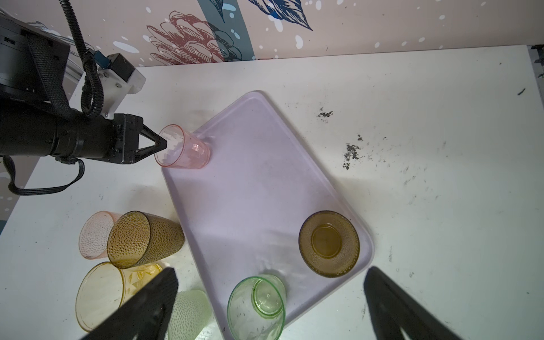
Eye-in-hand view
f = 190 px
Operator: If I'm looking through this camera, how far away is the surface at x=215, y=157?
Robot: about 16.0 in
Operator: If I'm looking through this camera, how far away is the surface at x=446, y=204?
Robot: about 11.5 in
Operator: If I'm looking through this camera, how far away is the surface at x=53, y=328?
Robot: about 14.7 in
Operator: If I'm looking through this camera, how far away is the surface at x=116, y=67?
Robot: about 10.7 in
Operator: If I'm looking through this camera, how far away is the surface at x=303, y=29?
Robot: about 15.9 in
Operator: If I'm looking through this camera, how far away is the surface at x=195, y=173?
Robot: about 16.0 in
